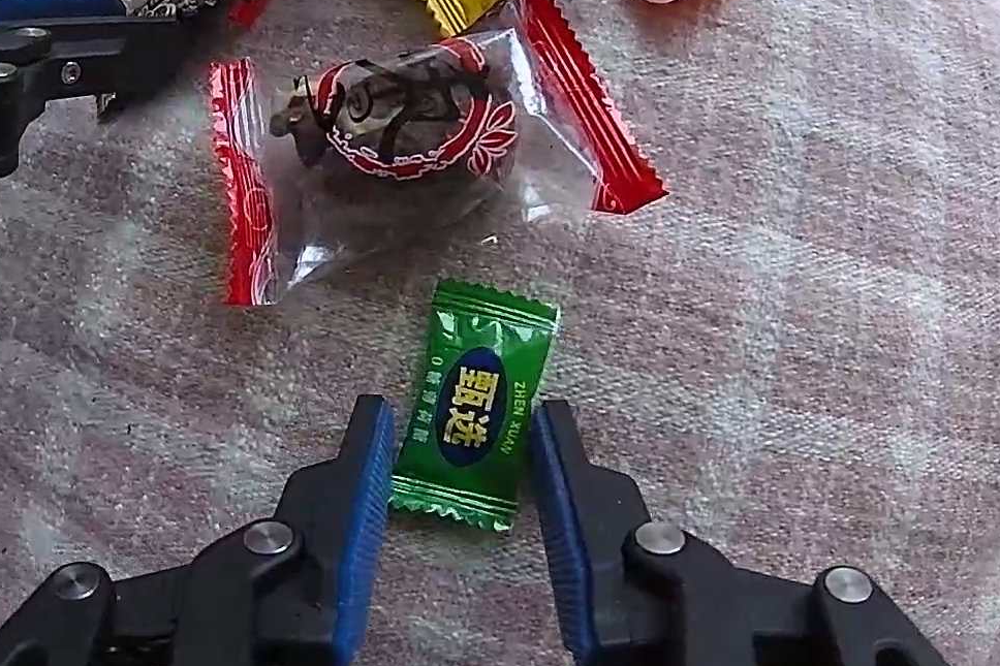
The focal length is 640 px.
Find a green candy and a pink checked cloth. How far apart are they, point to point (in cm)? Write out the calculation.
Green candy: pixel (486, 347), depth ≈ 12.3 cm
Pink checked cloth: pixel (927, 324), depth ≈ 12.4 cm
Difference in the image plane ≈ 11.0 cm
Depth difference = 12.4 - 12.3 = 0.1 cm
Total distance = √(difference in the image plane² + depth difference²) = √(11.0² + 0.1²) = 11.0 cm
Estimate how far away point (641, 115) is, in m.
0.145
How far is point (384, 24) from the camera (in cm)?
15.6
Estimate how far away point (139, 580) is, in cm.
7.1
